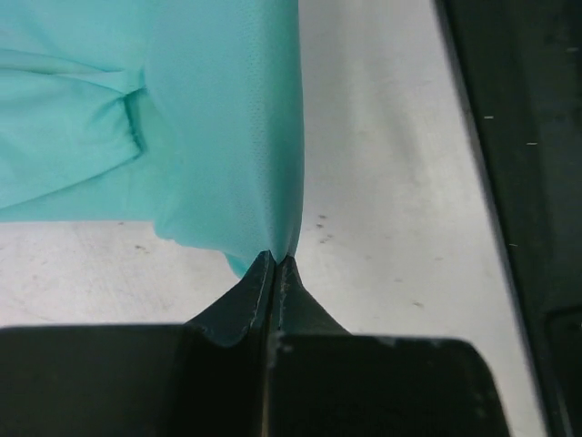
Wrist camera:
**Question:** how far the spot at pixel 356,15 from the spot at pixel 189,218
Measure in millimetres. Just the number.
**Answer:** 185

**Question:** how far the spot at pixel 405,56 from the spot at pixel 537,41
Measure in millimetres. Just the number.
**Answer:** 84

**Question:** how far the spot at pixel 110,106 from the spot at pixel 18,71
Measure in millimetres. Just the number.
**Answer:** 76

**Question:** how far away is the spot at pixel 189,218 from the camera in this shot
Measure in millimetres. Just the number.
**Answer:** 269

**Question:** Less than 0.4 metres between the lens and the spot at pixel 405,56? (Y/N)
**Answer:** Y.

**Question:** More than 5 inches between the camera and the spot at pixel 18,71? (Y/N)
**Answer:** Y.

